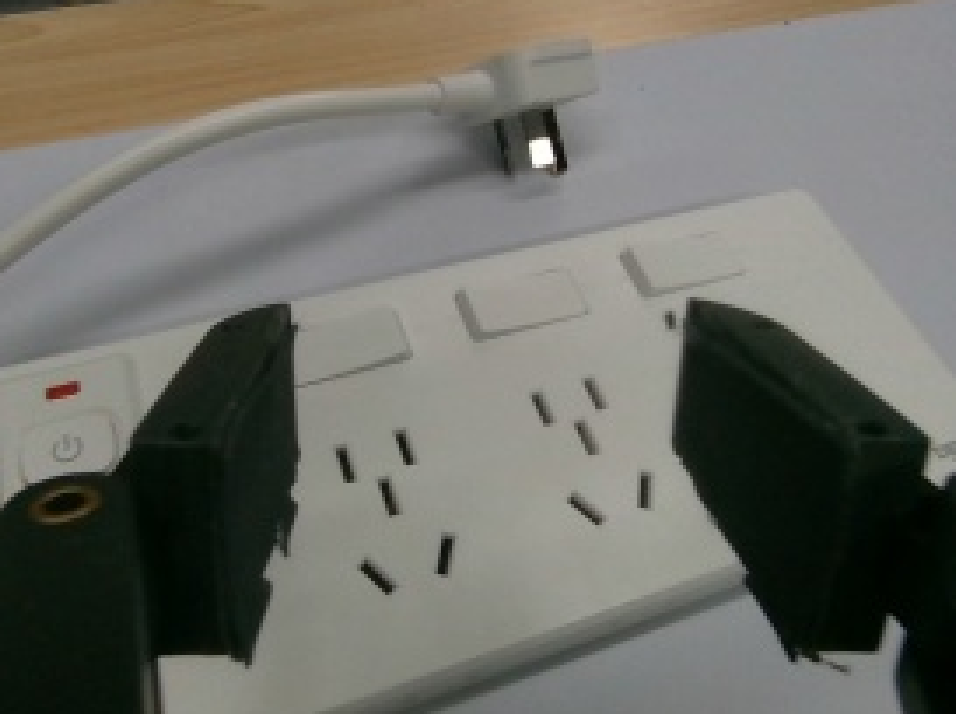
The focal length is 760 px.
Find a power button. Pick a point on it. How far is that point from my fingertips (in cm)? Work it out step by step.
Where the fingertips would meet: pixel (475, 358), depth ≈ 11.2 cm
Power button: pixel (68, 446), depth ≈ 15.0 cm
Ahead = object depth − fingertip depth = 15.0 − 11.2 = 3.8 cm
Right of the fingertips ≈ -7.7 cm
Down from the fingertips ≈ 2.0 cm
Straight-line distance = √(ahead² + right² + down²) = √(3.8² + (-7.7)² + 2.0²) = 8.8 cm
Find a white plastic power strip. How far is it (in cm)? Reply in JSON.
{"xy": [506, 537], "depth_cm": 14.9}
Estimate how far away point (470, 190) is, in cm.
23.2
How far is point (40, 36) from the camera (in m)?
0.291
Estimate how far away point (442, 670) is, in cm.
13.6
